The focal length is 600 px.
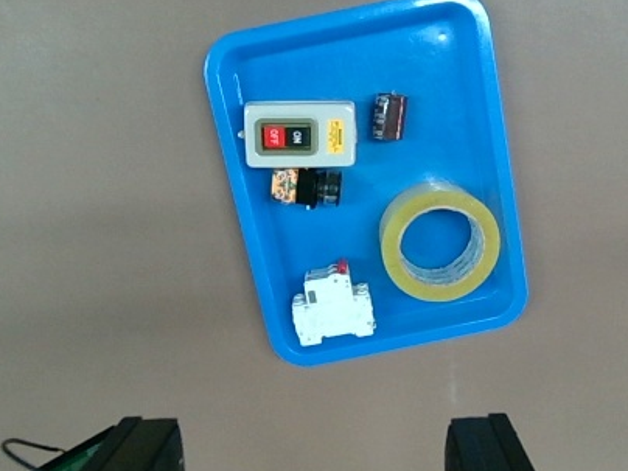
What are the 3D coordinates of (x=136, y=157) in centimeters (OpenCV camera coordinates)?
(-17.3, -7.6, 59.9)

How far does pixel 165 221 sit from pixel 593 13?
0.462 metres

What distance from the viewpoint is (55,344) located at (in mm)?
652

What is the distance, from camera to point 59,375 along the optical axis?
66.1cm

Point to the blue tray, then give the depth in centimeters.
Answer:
(224, 75), 55.5 centimeters

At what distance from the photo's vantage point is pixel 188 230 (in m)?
0.616

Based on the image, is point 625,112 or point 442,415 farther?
point 442,415

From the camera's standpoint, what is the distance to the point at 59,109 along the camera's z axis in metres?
0.589

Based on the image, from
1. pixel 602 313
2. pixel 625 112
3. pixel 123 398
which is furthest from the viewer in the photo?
pixel 123 398

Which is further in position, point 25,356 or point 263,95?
point 25,356

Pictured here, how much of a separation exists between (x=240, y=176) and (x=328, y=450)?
0.325 m

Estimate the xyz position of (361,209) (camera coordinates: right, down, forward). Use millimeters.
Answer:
(48, -27, 607)

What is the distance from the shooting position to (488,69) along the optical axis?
21.27 inches

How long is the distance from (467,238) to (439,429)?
221 mm

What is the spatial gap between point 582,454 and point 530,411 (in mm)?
85

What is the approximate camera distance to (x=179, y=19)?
56.4 cm

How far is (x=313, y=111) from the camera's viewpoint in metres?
0.532

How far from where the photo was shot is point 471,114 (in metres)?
0.575
